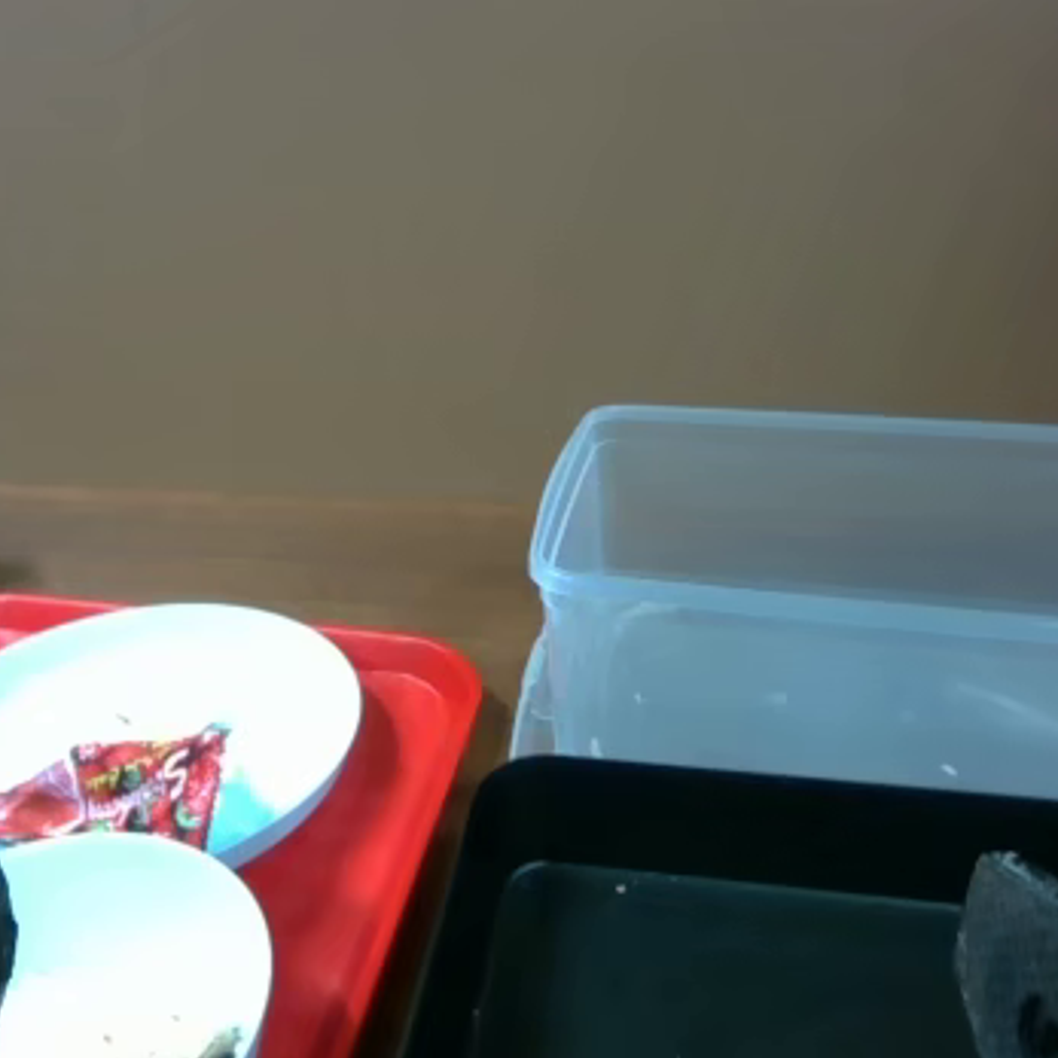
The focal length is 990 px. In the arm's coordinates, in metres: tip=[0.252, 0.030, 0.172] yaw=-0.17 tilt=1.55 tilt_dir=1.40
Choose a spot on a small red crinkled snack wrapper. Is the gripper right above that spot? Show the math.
Small red crinkled snack wrapper: at (123, 785)
Where the gripper would land: below the image
Error right in the image ≈ -0.125 m
Error up in the image ≈ 0.192 m
Image right, in the arm's axes = (cos(yaw), sin(yaw)) = (cos(-0.17), sin(-0.17)) = (0.986, -0.169)
Image up, in the arm's axes = (-sin(yaw), cos(yaw)) = (0.169, 0.986)
Move = error right · image right + error up · image up = -0.125 · (0.986, -0.169) + 0.192 · (0.169, 0.986) = (-0.091, 0.210) m
New position = tip + move = (0.252, 0.030) + (-0.091, 0.210) = (0.161, 0.240) m
Length of the move = √((-0.091)² + 0.210²) = 0.229 m
Lined up (within 0.02 m)? 0.229 ≥ 0.02, so no
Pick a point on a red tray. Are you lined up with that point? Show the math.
Red tray: at (327, 879)
Where the gripper would land: below the image
Error right in the image ≈ -0.059 m
Error up in the image ≈ 0.188 m
Image right, in the arm's axes = (cos(yaw), sin(yaw)) = (cos(-0.17), sin(-0.17)) = (0.986, -0.169)
Image up, in the arm's axes = (-sin(yaw), cos(yaw)) = (0.169, 0.986)
Move = error right · image right + error up · image up = -0.059 · (0.986, -0.169) + 0.188 · (0.169, 0.986) = (-0.026, 0.195) m
New position = tip + move = (0.252, 0.030) + (-0.026, 0.195) = (0.226, 0.225) m
Length of the move = √((-0.026)² + 0.195²) = 0.197 m
Lined up (within 0.02 m)? 0.197 ≥ 0.02, so no
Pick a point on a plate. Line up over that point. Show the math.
Plate: at (160, 672)
Where the gripper would land: below the image
Error right in the image ≈ -0.156 m
Error up in the image ≈ 0.314 m
Image right, in the arm's axes = (cos(yaw), sin(yaw)) = (cos(-0.17), sin(-0.17)) = (0.986, -0.169)
Image up, in the arm's axes = (-sin(yaw), cos(yaw)) = (0.169, 0.986)
Move = error right · image right + error up · image up = -0.156 · (0.986, -0.169) + 0.314 · (0.169, 0.986) = (-0.101, 0.336) m
New position = tip + move = (0.252, 0.030) + (-0.101, 0.336) = (0.151, 0.366) m
Length of the move = √((-0.101)² + 0.336²) = 0.351 m
Already lined up (within 0.02 m)? 0.351 ≥ 0.02, so no
